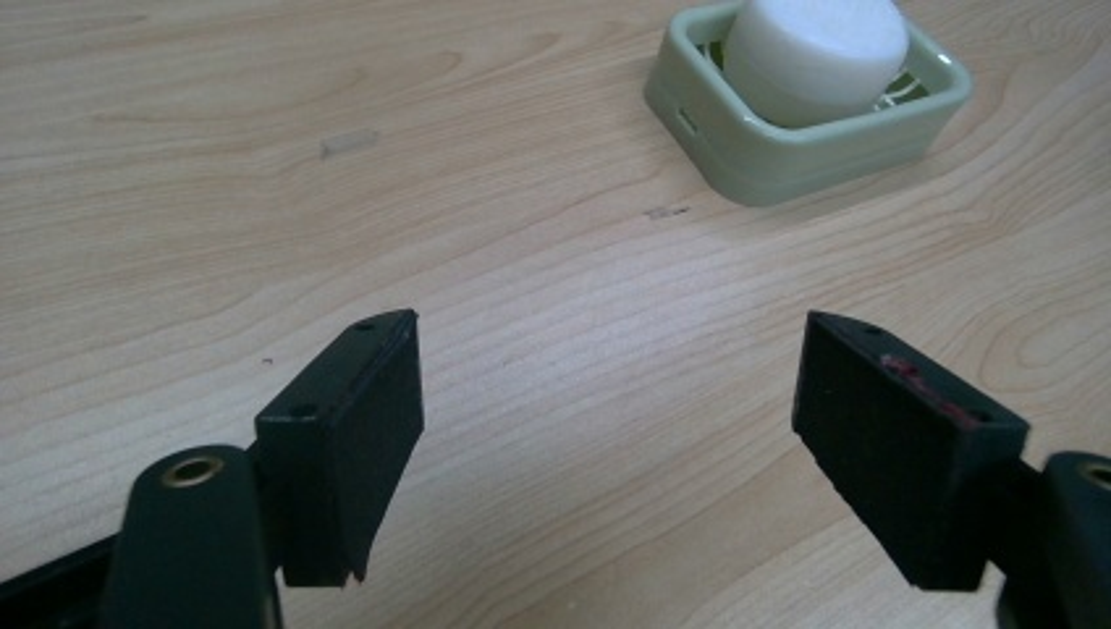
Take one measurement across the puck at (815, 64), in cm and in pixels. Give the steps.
Actual size ~ 6.4 cm
Edges: (727, 64), (902, 64)
Size in pixels = 902 - 727 = 175 px
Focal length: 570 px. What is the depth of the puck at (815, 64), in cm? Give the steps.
Distance = focal length * actual size / size in pixels = 570 * 6.4 / 175 = 20.8 cm
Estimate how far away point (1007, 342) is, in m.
0.212
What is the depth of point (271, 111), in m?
0.220
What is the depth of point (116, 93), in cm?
21.4
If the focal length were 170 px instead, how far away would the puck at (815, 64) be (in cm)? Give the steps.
Distance = focal length * actual size / size in pixels = 170 * 6.4 / 175 = 6.2 cm
